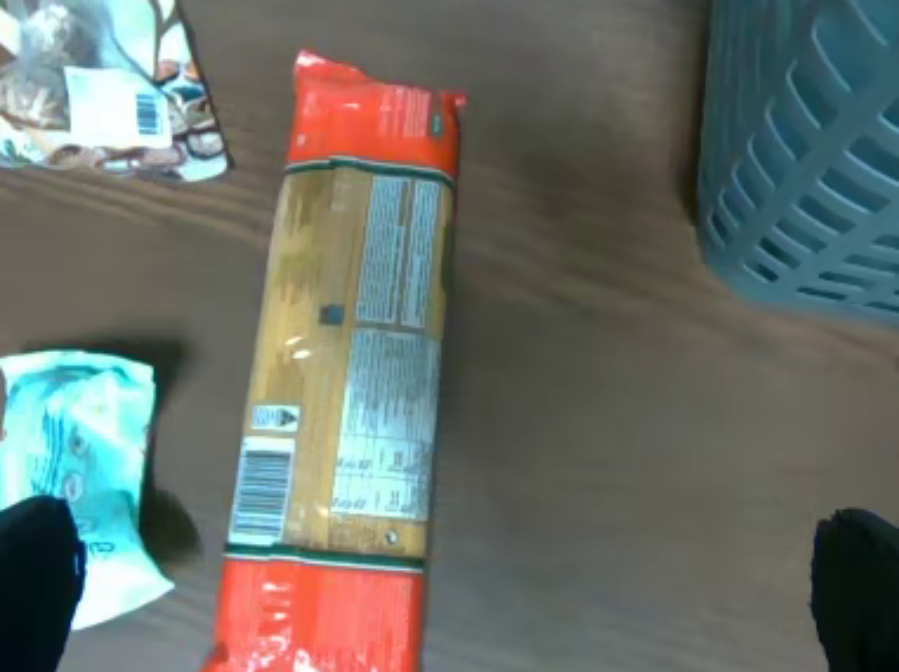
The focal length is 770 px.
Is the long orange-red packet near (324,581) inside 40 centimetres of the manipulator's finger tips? Yes
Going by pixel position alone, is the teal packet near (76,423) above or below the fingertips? Above
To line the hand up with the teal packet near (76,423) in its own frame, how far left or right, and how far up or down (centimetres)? 15.5 centimetres to the left / 12.6 centimetres down
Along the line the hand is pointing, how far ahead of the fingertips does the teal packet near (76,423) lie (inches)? 7.5 inches
